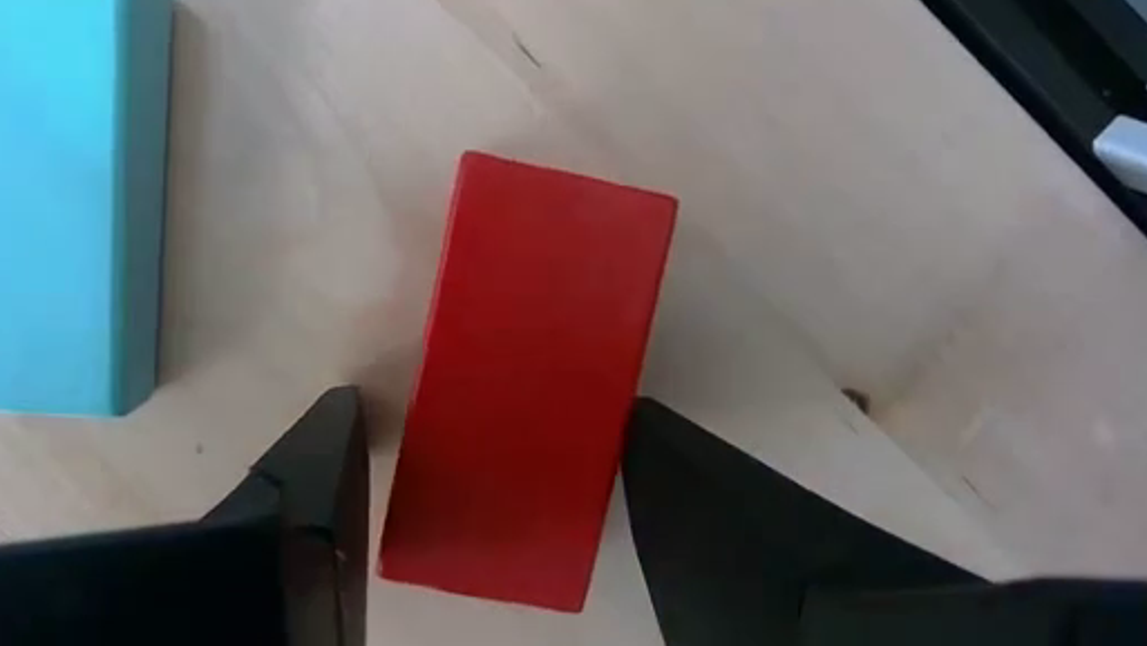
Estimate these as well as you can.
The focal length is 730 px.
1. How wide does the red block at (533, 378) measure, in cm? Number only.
2.8
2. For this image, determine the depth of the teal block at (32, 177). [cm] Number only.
9.1
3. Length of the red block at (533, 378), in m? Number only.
0.057
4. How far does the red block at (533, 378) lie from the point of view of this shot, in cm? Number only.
9.4
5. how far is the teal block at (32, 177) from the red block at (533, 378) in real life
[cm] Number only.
6.8
